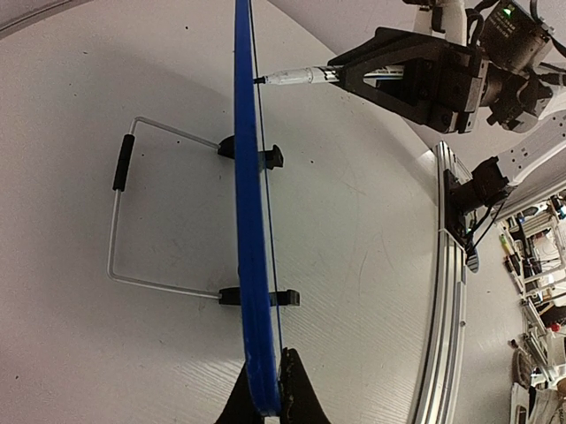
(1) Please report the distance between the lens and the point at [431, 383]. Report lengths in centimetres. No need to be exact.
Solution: 33 centimetres.
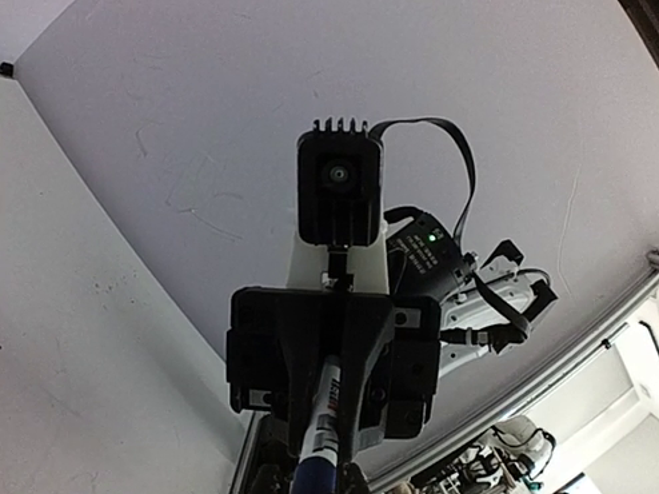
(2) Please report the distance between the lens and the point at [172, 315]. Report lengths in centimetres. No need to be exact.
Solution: 67 centimetres.
